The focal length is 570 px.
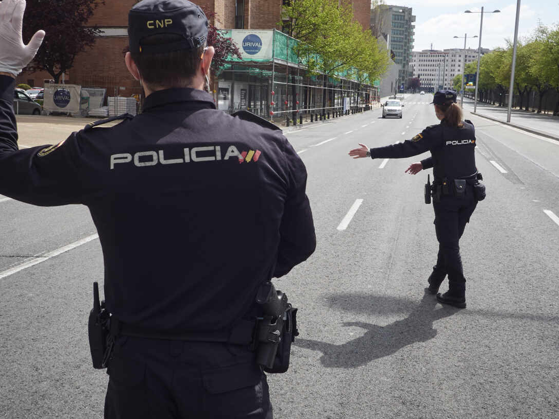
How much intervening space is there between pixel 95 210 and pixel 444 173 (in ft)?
13.9

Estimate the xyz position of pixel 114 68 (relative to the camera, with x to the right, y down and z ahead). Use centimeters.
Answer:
(-1043, -888, 3566)

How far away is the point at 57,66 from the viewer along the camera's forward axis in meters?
37.3

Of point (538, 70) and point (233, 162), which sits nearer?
point (233, 162)

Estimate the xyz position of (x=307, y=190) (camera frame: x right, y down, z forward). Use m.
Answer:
(0.58, -0.39, 11.87)

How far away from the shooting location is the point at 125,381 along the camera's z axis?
172 cm

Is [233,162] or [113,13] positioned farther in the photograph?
[113,13]

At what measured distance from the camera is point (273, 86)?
1162 inches

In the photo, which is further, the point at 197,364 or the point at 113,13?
the point at 113,13

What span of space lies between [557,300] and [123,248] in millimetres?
5045

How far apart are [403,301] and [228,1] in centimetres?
3452

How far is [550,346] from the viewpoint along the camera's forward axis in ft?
14.8

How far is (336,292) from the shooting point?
18.7 ft

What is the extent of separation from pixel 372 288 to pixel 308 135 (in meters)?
22.5

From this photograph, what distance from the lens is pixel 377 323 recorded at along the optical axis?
4.92 metres

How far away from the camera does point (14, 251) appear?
6845mm

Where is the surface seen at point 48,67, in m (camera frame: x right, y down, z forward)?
(-14.20, -8.73, 34.74)

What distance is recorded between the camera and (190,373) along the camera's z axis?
165cm

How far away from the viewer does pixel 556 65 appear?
61674 millimetres

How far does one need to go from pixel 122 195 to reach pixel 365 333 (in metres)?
3.42

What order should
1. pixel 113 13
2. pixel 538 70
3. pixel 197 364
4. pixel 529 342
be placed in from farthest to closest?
pixel 538 70 > pixel 113 13 > pixel 529 342 > pixel 197 364

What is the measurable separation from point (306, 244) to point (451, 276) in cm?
375

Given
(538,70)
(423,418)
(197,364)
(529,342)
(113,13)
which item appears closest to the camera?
(197,364)
